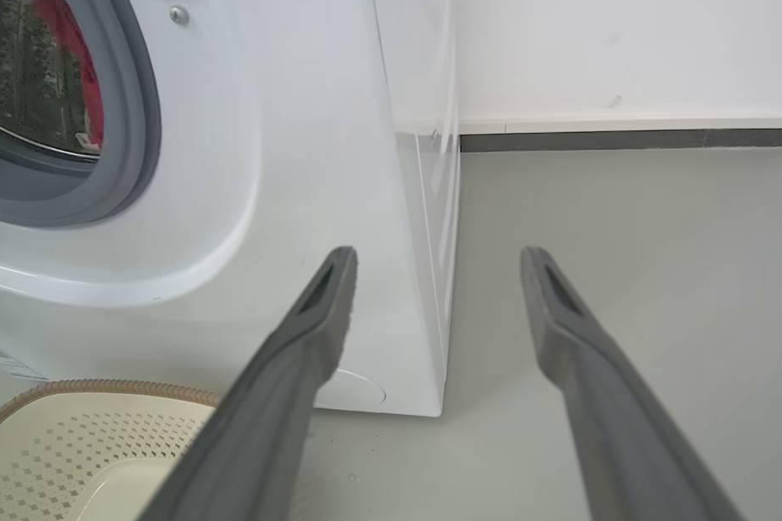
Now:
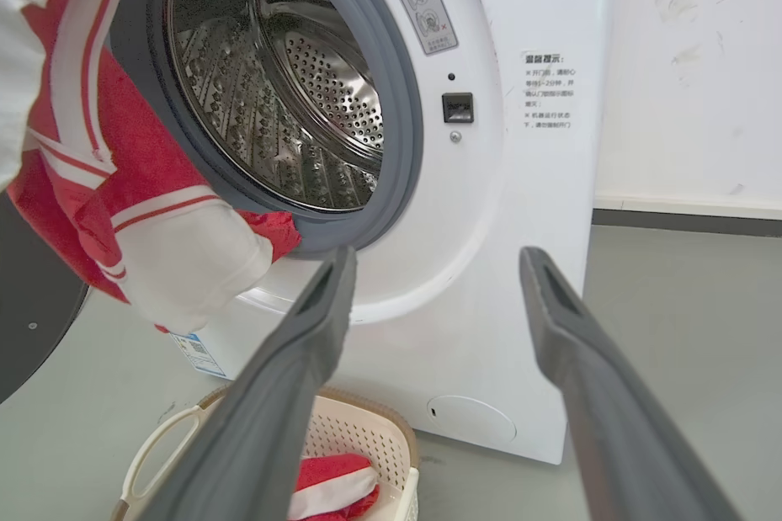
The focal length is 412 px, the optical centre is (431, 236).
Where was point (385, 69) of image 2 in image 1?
out of view
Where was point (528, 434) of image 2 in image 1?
[399, 394]
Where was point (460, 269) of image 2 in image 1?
[248, 215]
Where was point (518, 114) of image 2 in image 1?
out of view
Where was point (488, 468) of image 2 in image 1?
[366, 432]
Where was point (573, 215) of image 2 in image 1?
[365, 120]
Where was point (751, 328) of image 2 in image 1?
[630, 242]
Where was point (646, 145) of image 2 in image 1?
[522, 58]
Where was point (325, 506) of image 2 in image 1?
hidden
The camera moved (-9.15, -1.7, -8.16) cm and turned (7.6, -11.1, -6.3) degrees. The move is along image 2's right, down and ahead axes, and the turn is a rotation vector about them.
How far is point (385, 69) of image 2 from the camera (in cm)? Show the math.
In image 1: out of view, so can't triangulate
Depth by eye: about 30.1 cm
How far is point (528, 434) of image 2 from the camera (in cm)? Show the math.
In image 1: (399, 394)
Lens distortion: small
With the camera's turn undone = (399, 394) rotated by (-7.6, 11.1, 6.3) degrees = (458, 460)
Parallax in x = 458 - 528 = -70 px
Pixels from centre = 458 - 431 = 27 px
Depth = (focal length * move right - pixels from centre * move ahead) / parallax = (412 * (-9.15) - 27 * (-8.16)) / (-70) = (-3769.8 - (-220.32)) / (-70) = -3549.48 / (-70) = 50.7 cm
